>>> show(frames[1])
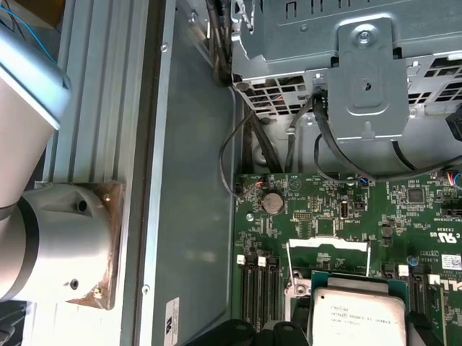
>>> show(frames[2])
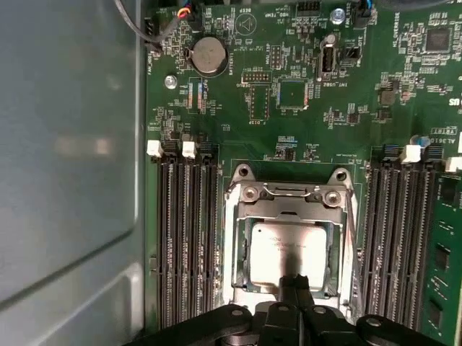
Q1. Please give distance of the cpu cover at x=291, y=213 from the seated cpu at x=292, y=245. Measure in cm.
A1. Around 1.8cm.

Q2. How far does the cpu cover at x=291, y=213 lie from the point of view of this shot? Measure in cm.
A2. Around 16.0cm.

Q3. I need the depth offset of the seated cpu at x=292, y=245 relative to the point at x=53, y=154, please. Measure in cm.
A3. Around 5.4cm.

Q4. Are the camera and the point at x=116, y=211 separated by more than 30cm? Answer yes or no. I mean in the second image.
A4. No.

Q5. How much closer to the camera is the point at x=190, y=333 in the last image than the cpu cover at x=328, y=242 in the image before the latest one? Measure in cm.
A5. 16.2cm.

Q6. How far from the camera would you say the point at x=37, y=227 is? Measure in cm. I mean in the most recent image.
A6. Around 10.1cm.

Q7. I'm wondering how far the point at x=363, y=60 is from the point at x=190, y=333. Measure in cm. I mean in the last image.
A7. Around 15.5cm.

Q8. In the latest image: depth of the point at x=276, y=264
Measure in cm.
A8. Around 16.3cm.

